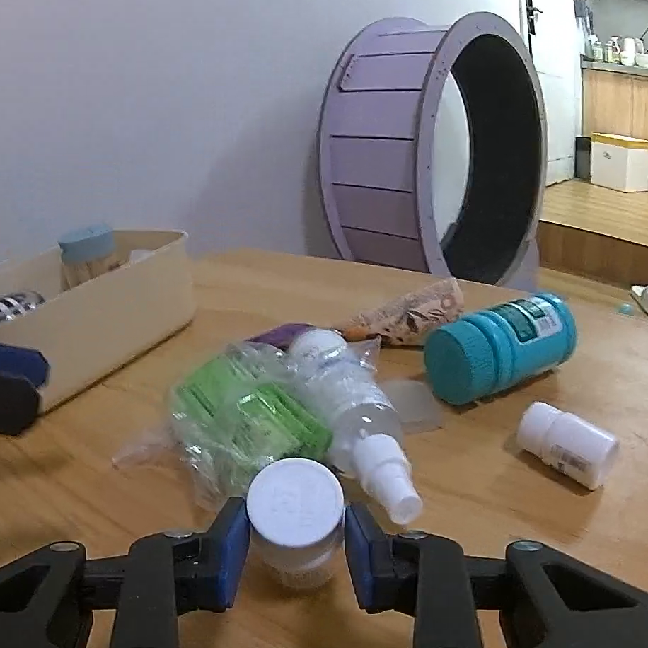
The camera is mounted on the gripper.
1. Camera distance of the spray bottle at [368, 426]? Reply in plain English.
The range from the camera to the spray bottle at [368, 426] is 22.6 centimeters.
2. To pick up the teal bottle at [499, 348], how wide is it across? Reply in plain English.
Side to side, the width of the teal bottle at [499, 348] is about 4.5 centimeters.
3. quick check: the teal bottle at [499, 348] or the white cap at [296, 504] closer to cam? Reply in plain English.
Of the teal bottle at [499, 348] and the white cap at [296, 504], the lower depth value goes to the white cap.
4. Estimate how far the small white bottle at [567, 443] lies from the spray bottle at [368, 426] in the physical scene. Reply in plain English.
As the crow flies, the spray bottle at [368, 426] to the small white bottle at [567, 443] is 9.1 centimeters.
